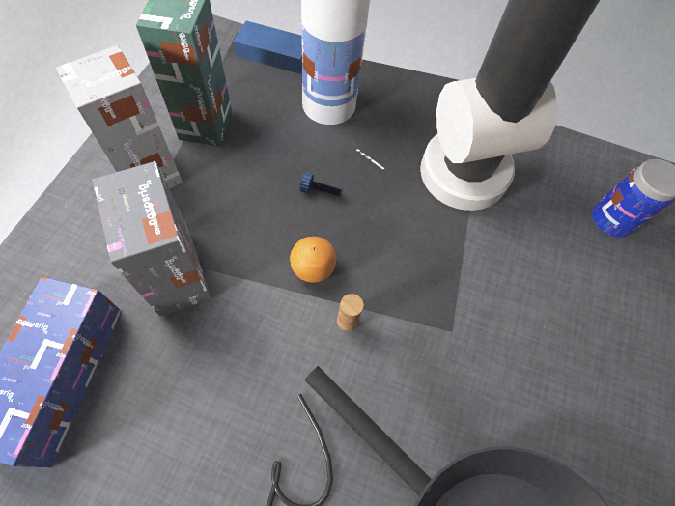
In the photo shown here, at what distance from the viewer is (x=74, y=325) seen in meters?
0.494

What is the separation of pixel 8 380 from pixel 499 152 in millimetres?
618

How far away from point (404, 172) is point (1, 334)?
589 millimetres

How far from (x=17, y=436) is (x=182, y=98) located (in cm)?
44.7

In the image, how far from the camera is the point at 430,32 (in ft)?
6.952

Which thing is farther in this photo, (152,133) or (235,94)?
(235,94)

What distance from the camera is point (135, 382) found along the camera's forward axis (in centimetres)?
54.5

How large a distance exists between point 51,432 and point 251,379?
22.0 cm

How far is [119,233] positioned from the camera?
0.448m

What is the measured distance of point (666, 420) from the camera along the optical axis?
568 millimetres

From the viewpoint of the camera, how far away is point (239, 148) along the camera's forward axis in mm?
709

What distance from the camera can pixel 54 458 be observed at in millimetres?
498

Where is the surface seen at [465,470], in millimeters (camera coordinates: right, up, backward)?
(142, -241, -507)

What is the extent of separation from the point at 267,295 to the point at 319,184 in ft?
0.585

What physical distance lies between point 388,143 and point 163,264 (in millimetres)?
411

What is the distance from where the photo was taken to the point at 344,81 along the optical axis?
2.185 ft

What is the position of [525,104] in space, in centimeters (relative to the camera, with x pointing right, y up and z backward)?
(21.4, 16.9, -53.1)

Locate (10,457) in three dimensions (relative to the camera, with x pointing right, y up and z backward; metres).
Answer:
(-0.319, -0.199, -0.433)

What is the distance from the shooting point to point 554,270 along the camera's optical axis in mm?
649
